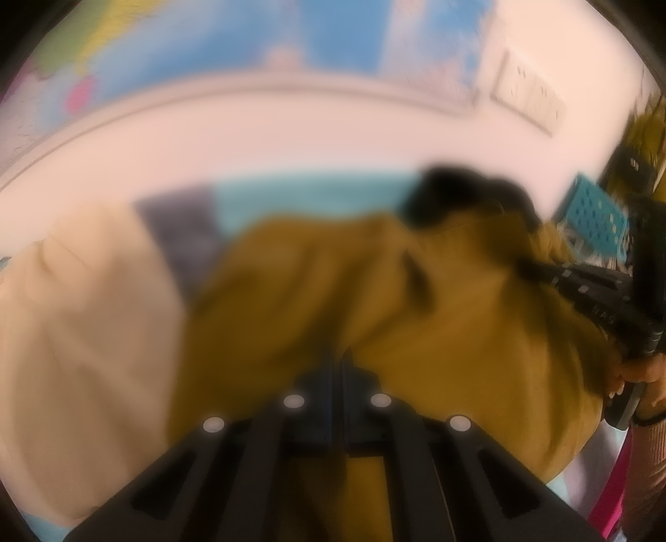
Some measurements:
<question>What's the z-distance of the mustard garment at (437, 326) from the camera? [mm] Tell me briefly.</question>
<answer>Its depth is about 153 millimetres.</answer>
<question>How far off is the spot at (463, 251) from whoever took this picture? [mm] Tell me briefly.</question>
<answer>Depth: 205 millimetres.</answer>
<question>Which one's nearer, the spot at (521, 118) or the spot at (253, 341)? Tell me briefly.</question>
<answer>That's the spot at (253, 341).</answer>
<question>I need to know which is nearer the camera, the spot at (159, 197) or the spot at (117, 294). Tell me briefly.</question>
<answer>The closer one is the spot at (117, 294).</answer>
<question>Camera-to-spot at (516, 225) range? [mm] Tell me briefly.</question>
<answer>Approximately 212 millimetres.</answer>
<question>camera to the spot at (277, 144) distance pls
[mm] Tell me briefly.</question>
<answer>The camera is 223 millimetres from the spot at (277, 144).</answer>
